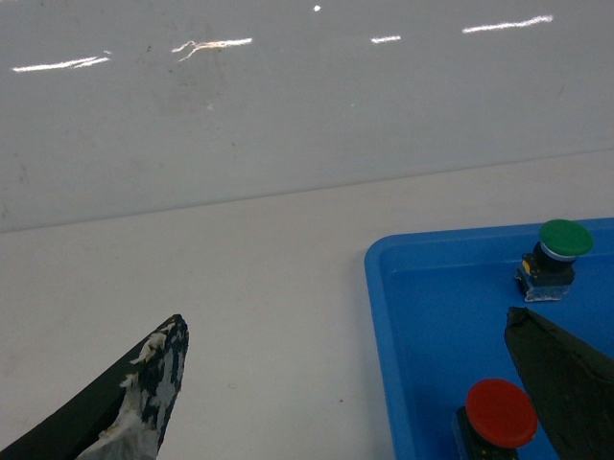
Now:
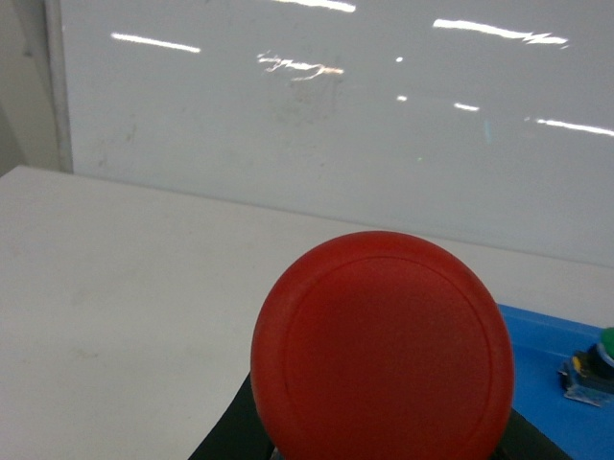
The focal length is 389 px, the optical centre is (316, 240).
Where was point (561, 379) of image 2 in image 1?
[519, 285]
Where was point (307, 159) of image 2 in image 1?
[216, 143]
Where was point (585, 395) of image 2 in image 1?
[544, 293]
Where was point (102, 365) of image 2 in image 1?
hidden
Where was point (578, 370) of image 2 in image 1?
[529, 273]
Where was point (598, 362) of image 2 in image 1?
[545, 259]
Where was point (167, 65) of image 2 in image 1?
[29, 88]
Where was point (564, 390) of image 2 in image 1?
[524, 295]
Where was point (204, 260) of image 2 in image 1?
[139, 280]
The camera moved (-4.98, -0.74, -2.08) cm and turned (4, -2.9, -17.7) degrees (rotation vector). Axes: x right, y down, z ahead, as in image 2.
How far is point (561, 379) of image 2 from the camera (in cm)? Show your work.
Match in image 1: (519, 285)
Lens distortion: small
Corrected for the turn = (519, 285) rotated by (-4, 2.9, 17.7) degrees = (519, 380)
Shift in x = 519 - 561 = -42 px
Pixels from centre = 519 - 316 = 203 px
Depth = (focal length * move right - pixels from centre * move ahead) / shift = (389 * (-4.98) - 203 * (-2.08)) / (-42) = (-1937.22 - (-422.24)) / (-42) = -1514.98 / (-42) = 36.1 cm
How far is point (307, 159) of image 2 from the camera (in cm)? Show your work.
Match in image 1: (216, 143)
Lens distortion: small
Corrected for the turn = (216, 143) rotated by (-4, 2.9, 17.7) degrees = (267, 150)
Shift in x = 267 - 307 = -40 px
Pixels from centre = 267 - 316 = -49 px
Depth = (focal length * move right - pixels from centre * move ahead) / shift = (389 * (-4.98) - (-49) * (-2.08)) / (-40) = (-1937.22 - 101.92) / (-40) = -2039.14 / (-40) = 51.0 cm
